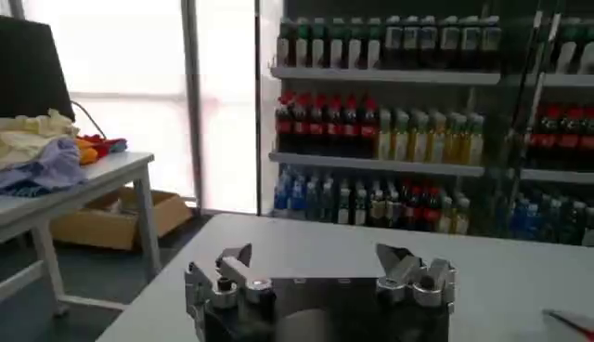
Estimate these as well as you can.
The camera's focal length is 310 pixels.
How far from the camera would you say the spot at <417, 75> is?
Answer:
1.17 metres
the spot at <148, 80> further than 4 metres from cam
Yes or no?
Answer:
no
Tell me which of the spot at <320, 147> and the spot at <221, 40> sits nearer to the lens.
Answer:
the spot at <320, 147>
Between the spot at <275, 233> and the spot at <305, 178>, how much farther out is the latter?
Answer:
0.94 metres
how far away is the spot at <451, 190> from the camera in this shot
Answer:
1.41 metres
